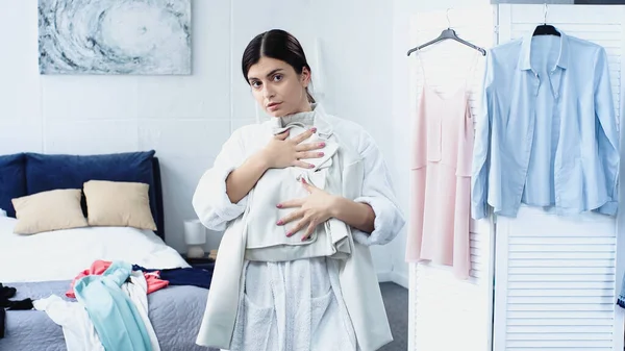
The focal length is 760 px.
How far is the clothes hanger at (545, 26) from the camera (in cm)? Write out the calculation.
Opposite edges: (545, 3), (545, 35)
True span: about 13.9 cm
Span in the image = 35 - 3 = 32 px
Distance = focal length * true span / span in the image = 760 * 13.9 / 32 = 330.1 cm
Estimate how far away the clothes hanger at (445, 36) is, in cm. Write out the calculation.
Opposite edges: (406, 52), (486, 51)
True span: about 37.0 cm
Span in the image = sqrt((486 - 406)^2 + (52 - 51)^2) = 80 px
Distance = focal length * true span / span in the image = 760 * 37.0 / 80 = 351.5 cm
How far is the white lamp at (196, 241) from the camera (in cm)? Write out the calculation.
Opposite edges: (194, 219), (196, 258)
True span: about 24.6 cm
Span in the image = sqrt((196 - 194)^2 + (258 - 219)^2) = 39 px
Distance = focal length * true span / span in the image = 760 * 24.6 / 39 = 479.4 cm
